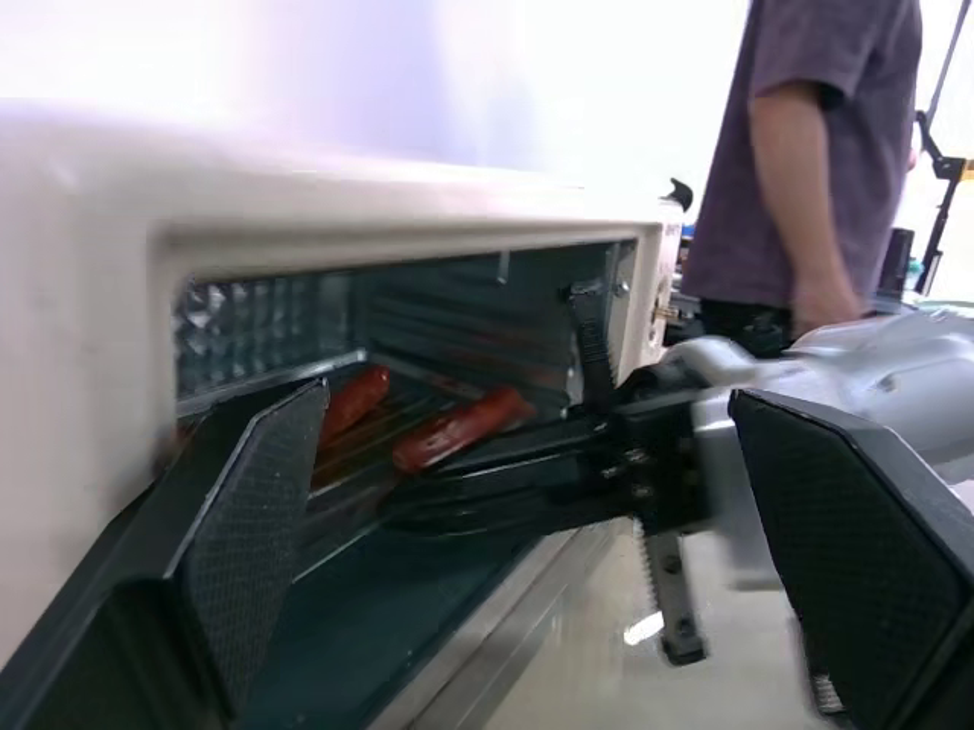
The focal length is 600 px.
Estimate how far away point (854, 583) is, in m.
0.070
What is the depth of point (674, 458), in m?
0.170
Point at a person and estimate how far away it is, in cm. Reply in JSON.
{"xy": [821, 152], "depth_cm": 79.2}
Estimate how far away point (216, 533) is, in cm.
6.2
